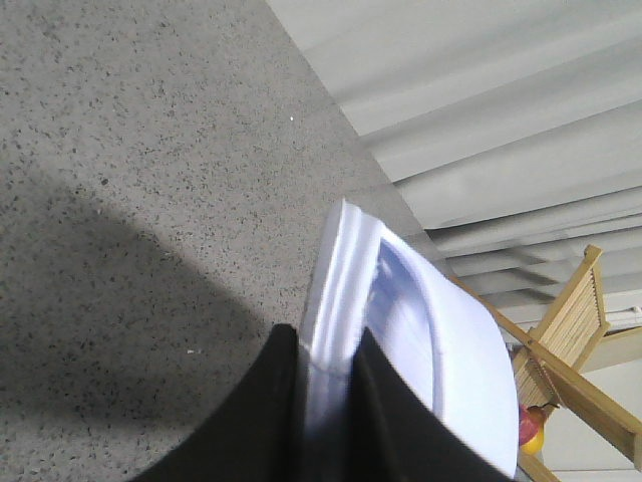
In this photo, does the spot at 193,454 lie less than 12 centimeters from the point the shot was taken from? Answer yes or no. yes
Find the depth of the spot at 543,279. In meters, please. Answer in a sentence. Relative to the camera, the spot at 543,279 sits at a depth of 1.137 meters.
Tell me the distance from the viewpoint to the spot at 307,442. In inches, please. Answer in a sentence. In this image, the depth of the spot at 307,442 is roughly 3.6 inches.
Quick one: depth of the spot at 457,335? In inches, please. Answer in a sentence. Along the camera's viewing axis, the spot at 457,335 is 5.8 inches out.
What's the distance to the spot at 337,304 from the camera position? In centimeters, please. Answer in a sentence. Looking through the camera, the spot at 337,304 is about 10.2 centimeters away.
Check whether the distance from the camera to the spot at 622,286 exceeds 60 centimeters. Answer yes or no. yes
